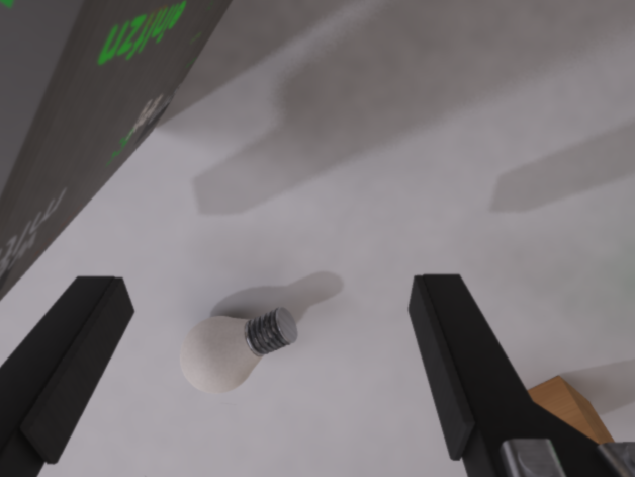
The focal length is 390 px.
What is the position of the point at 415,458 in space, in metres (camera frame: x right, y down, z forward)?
(0.048, 0.108, 0.193)

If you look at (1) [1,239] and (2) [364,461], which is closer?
(1) [1,239]

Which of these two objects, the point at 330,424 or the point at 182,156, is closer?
the point at 182,156

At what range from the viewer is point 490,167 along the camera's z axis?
104 millimetres

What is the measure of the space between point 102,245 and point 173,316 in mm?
33

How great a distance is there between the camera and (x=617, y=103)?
3.73 inches

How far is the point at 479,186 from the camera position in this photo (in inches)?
4.21

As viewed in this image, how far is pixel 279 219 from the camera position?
0.11m

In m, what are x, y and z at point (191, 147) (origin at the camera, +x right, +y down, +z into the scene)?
(-0.032, -0.023, 0.099)

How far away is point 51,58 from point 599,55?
0.349 ft

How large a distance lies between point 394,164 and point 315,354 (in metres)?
0.08

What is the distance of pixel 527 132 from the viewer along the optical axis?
98 mm

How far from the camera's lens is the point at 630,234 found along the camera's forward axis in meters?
0.12

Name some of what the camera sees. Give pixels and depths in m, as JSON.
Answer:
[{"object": "bulb", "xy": [233, 348], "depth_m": 0.116}]

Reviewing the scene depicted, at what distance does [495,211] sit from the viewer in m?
0.11

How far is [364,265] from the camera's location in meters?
0.12

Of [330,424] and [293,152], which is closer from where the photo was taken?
[293,152]
